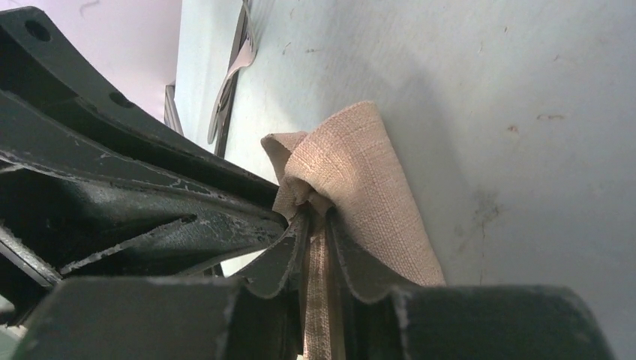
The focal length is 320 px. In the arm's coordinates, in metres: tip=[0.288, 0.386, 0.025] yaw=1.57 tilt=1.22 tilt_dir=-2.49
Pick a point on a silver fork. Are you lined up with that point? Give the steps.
Silver fork: pixel (246, 55)
Spot straight below the gripper: (317, 216)
Error right in the image ≈ -0.117 m
Error up in the image ≈ 0.107 m
Image right, in the arm's axes = (cos(yaw), sin(yaw)) = (cos(1.57), sin(1.57)) = (0.001, 1.000)
Image up, in the arm's axes = (-sin(yaw), cos(yaw)) = (-1.000, 0.001)
Move = error right × image right + error up × image up = -0.117 × (0.001, 1.000) + 0.107 × (-1.000, 0.001) = (-0.107, -0.117) m
New position = tip + move = (0.288, 0.386) + (-0.107, -0.117) = (0.181, 0.269) m
Length of the move = √((-0.107)² + (-0.117)²) = 0.159 m
Lined up (within 0.02 m)? 0.159 ≥ 0.02, so no
